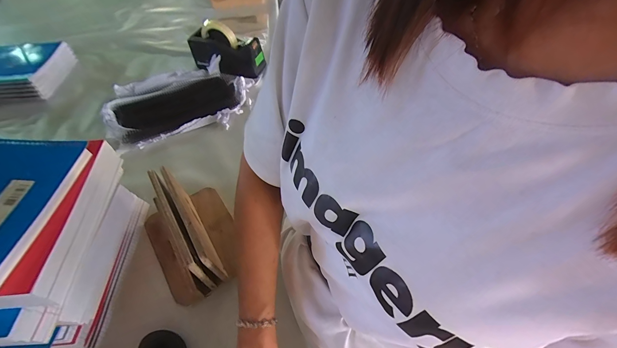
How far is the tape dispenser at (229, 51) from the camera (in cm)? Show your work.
Opposite edges: (187, 40), (264, 56)
Actual size ≈ 22.3 cm
Apparent size = √((264 - 187)² + (56 - 40)²) = 79 px
Focal length ≈ 280 px
Depth = focal length · actual size / apparent size = 280 · 22.3 / 79 = 79.0 cm
